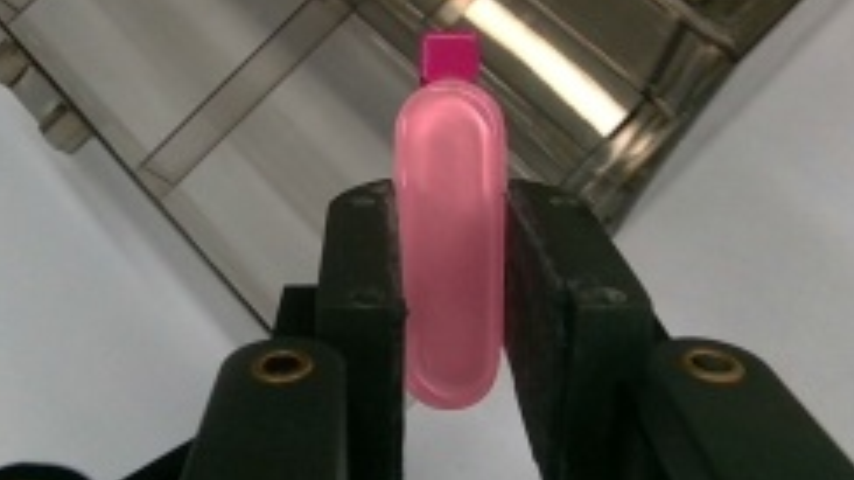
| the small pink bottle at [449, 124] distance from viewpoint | 9.3 cm |
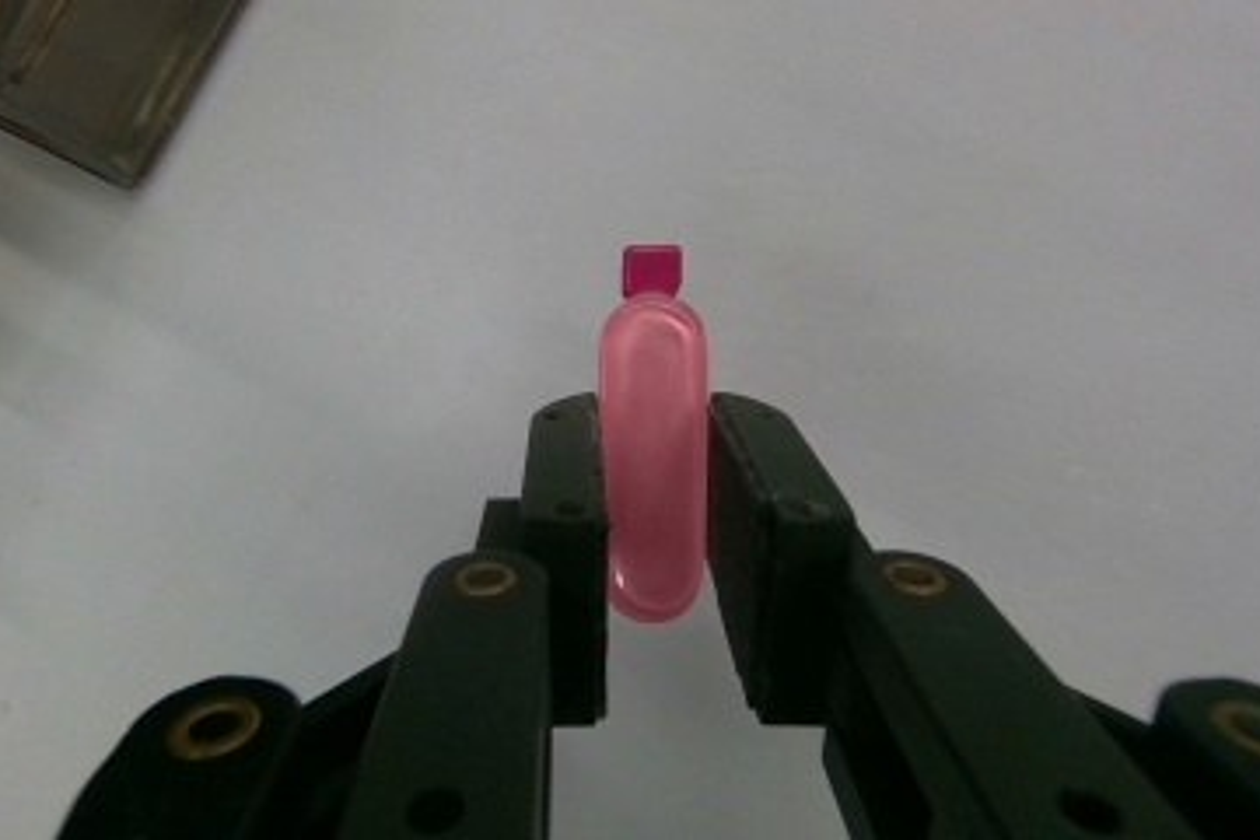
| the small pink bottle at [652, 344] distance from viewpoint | 9.3 cm |
